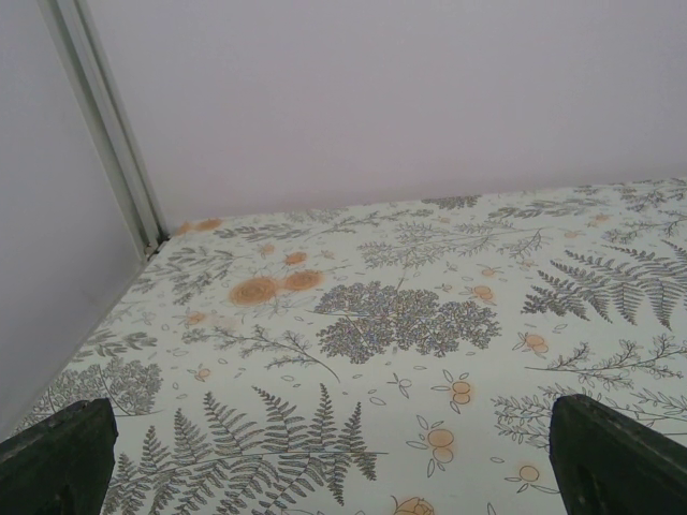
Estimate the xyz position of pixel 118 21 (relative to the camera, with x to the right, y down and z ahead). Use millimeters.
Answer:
(-219, -229, 437)

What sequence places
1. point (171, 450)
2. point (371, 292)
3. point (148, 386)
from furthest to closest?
point (371, 292) > point (148, 386) > point (171, 450)

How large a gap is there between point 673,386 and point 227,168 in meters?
0.425

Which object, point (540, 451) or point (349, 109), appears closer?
point (540, 451)

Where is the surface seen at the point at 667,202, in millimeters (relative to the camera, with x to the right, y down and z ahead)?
(282, -48, 415)

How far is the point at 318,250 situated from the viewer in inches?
16.65

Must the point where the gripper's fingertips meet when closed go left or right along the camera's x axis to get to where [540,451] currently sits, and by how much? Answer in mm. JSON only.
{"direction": "right", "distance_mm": 97}

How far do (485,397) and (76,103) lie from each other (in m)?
0.451

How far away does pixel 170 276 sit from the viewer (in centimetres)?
41.8

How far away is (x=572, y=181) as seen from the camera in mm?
475

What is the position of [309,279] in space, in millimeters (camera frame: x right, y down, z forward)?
(-28, 18, 382)

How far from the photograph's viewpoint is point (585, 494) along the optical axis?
3.39 inches

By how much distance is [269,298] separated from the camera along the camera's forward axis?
36.7cm

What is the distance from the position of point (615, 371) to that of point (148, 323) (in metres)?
0.319

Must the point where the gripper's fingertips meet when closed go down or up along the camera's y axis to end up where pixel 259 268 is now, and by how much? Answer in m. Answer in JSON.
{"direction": "up", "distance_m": 0.024}

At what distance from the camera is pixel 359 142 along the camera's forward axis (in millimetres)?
474

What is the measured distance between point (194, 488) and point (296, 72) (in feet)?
1.209

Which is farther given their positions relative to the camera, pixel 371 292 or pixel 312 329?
pixel 371 292

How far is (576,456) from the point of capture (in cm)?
8.8

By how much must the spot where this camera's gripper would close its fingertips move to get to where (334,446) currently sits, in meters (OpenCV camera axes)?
(-0.002, 0.064, 0.146)

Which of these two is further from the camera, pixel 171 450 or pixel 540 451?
pixel 171 450

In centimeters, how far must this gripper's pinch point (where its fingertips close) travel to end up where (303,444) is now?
16.5

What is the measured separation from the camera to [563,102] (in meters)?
0.440

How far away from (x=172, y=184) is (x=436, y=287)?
0.328m

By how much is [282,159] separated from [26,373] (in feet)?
1.004

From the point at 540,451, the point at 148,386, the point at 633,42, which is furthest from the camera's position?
the point at 633,42

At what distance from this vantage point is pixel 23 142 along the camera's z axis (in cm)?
37.6
